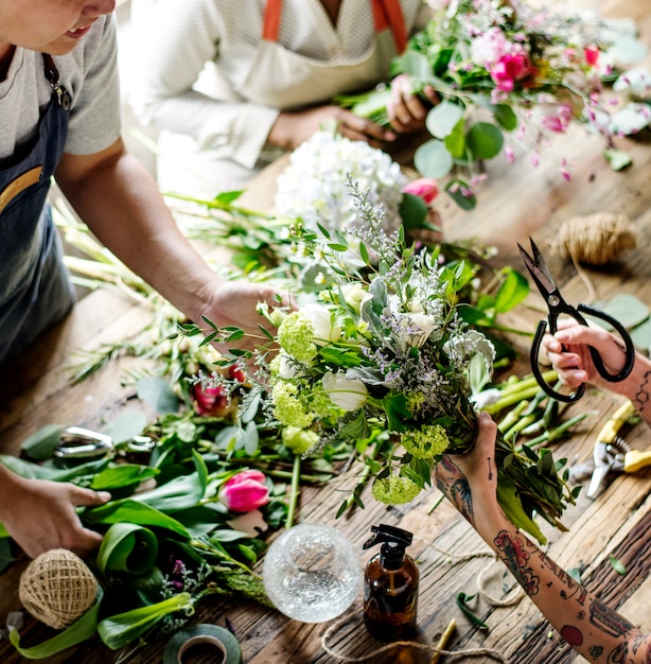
the surface at column 238, row 441 distance from the brown string near column 595, row 241 (feet): 2.0
depth to the black handled scissors (feet): 5.0
the roll of floral tape near column 201, row 639 ↔ the black handled scissors near column 575, row 314 distance (feet): 2.0
the surface at column 33, row 506 or the hand holding bouquet near column 393, row 372 nearer camera: hand holding bouquet near column 393, row 372
the amber spray bottle or the brown string near column 595, row 241 nearer camera: amber spray bottle
the roll of floral tape near column 201, row 639 distance to camera (feet): 5.0
3D dist the clear glass jar near column 312, row 573 to the amber spray bottle near column 390, row 586 (feet): 0.3
the clear glass jar depth (from camera) (feet): 5.0
